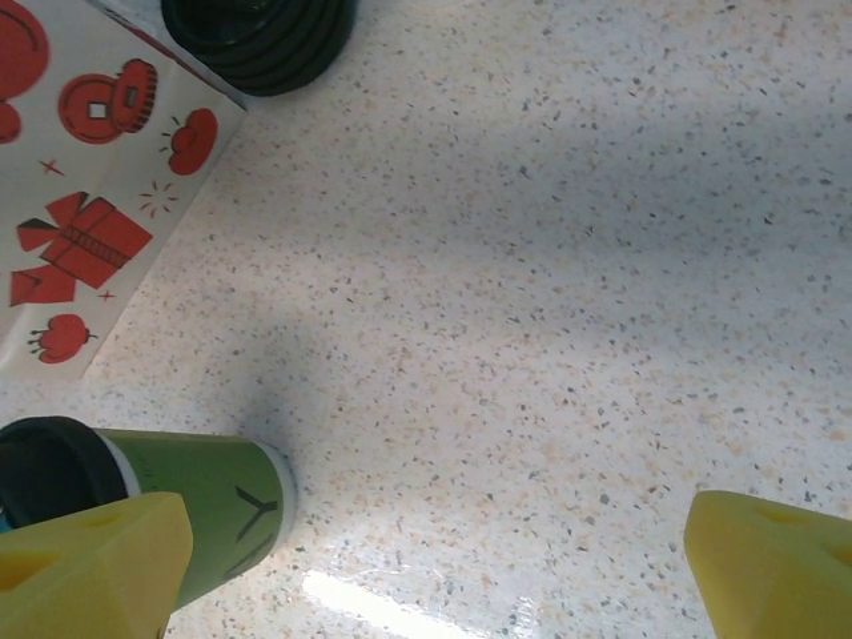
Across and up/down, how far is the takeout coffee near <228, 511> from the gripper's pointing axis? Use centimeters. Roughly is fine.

The gripper should go 8 cm to the left and 9 cm down.

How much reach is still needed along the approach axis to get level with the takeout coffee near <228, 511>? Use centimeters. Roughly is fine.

Something like 9 cm.

